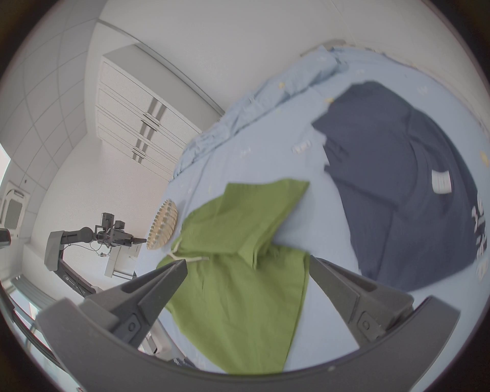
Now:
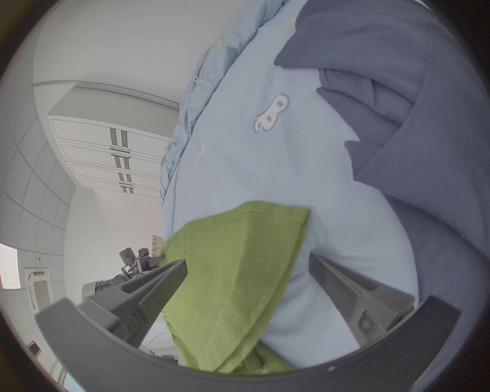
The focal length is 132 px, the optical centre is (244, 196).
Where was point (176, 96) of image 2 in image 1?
[218, 97]
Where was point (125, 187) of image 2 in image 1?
[136, 154]
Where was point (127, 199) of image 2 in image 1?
[131, 166]
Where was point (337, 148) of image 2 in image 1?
[322, 164]
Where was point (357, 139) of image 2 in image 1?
[329, 163]
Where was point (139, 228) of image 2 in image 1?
[131, 198]
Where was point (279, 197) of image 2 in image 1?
[298, 176]
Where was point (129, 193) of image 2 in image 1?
[137, 161]
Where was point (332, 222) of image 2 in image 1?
[315, 183]
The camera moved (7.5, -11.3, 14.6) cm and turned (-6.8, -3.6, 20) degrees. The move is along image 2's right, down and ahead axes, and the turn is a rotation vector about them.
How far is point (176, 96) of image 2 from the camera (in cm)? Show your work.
In image 1: (218, 97)
Lens distortion: too large to triangulate
Depth by eye ≈ 114.3 cm
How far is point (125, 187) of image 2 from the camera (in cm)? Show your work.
In image 1: (136, 154)
Lens distortion: too large to triangulate
Depth by eye ≈ 165.9 cm
